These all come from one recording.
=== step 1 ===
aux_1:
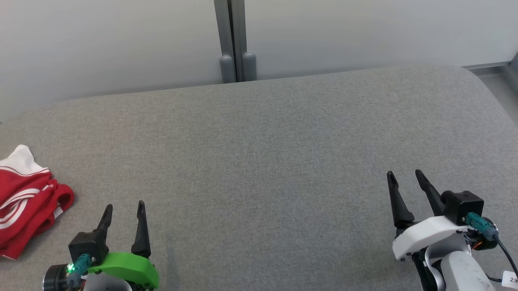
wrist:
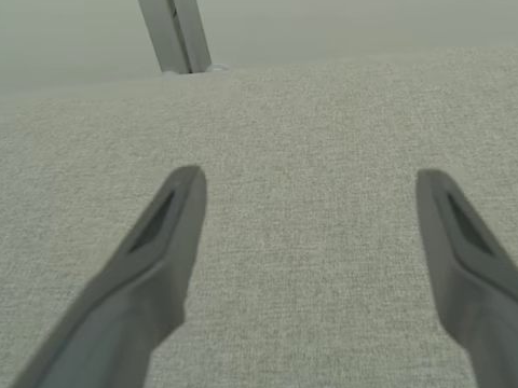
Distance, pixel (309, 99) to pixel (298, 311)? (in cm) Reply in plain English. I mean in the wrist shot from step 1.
Pixel (309, 99) and pixel (298, 311) are 18.4 cm apart.
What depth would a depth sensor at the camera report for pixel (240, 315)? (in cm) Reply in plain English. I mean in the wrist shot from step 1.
The range from the camera to pixel (240, 315) is 23.4 cm.
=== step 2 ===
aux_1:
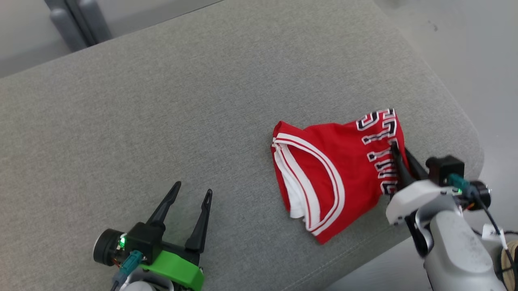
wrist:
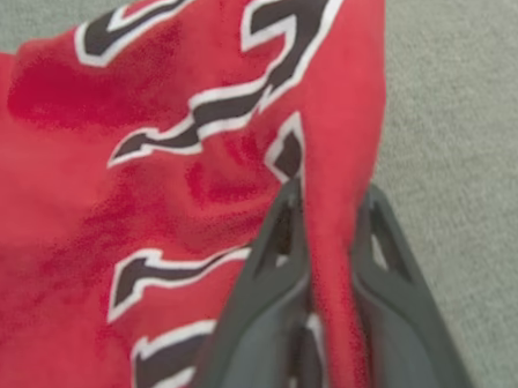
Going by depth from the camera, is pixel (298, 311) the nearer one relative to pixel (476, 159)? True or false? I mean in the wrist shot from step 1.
True
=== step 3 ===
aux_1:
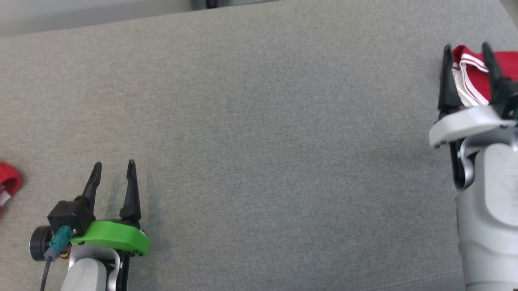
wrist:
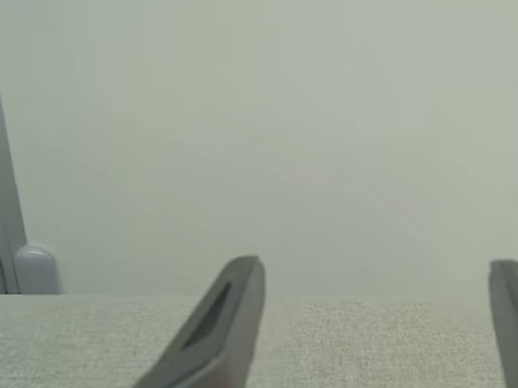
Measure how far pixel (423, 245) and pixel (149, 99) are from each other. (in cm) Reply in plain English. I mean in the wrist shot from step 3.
The vector from pixel (423, 245) to pixel (149, 99) has a length of 35.2 cm.
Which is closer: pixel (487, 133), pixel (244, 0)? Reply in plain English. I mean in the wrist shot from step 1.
In the depth comparison of pixel (487, 133) and pixel (244, 0), the closer one is pixel (487, 133).
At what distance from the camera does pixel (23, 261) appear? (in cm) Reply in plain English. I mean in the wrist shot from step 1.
The depth of pixel (23, 261) is 28.2 cm.
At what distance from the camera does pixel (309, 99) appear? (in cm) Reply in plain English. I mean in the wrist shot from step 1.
Relative to the camera, pixel (309, 99) sits at a depth of 37.1 cm.
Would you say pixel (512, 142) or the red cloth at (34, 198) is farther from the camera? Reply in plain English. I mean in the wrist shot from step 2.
Comparing the red cloth at (34, 198) and pixel (512, 142), the more distant object is pixel (512, 142).
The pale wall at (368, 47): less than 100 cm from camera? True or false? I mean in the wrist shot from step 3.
True
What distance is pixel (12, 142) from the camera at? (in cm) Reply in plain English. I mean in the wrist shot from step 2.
The camera is separated from pixel (12, 142) by 12.6 cm.
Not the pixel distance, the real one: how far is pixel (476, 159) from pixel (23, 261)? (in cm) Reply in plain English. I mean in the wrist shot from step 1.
The distance separating pixel (476, 159) and pixel (23, 261) is roughly 24.6 cm.
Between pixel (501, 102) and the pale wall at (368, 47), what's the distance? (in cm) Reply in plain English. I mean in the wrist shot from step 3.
A straight line from pixel (501, 102) to the pale wall at (368, 47) would be 16.4 cm long.
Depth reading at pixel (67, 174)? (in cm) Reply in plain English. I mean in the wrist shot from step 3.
The distance from the camera to pixel (67, 174) is 62.9 cm.
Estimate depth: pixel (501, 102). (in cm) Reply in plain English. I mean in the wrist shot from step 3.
The image puts pixel (501, 102) at a depth of 59.9 cm.
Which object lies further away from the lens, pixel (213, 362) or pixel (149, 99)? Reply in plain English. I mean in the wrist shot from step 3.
For pixel (213, 362) versus pixel (149, 99), the deeper object is pixel (149, 99).
